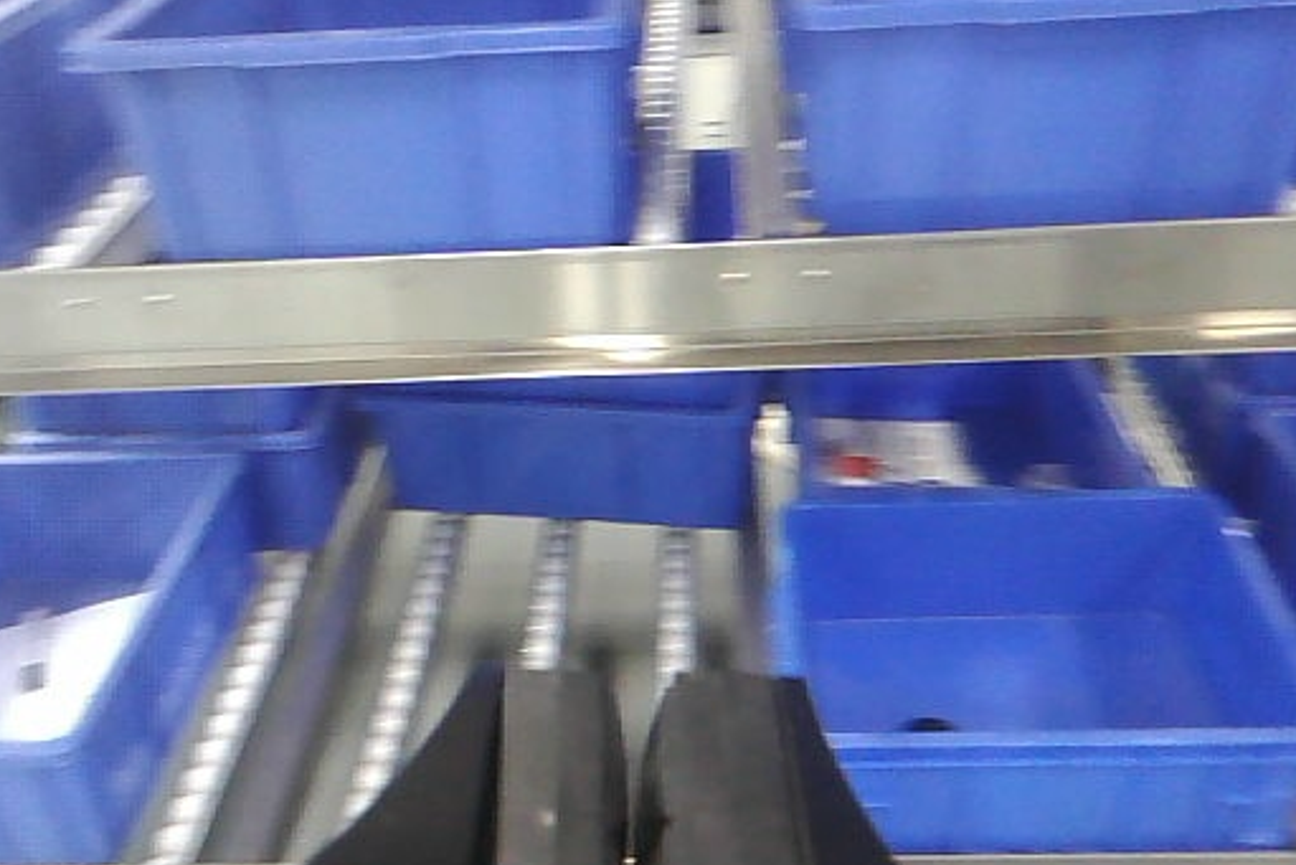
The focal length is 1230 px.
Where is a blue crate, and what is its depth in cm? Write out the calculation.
Pixel: (1071, 670)
Edges: (1052, 494), (1057, 849)
Apparent size = √((1057 - 1052)² + (849 - 494)²) = 355 px
Actual size ≈ 36.0 cm
Depth = focal length × actual size / apparent size = 1230 × 36.0 / 355 = 124.7 cm
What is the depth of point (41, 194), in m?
0.983
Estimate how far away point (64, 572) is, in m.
1.474
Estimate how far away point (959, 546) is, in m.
1.337
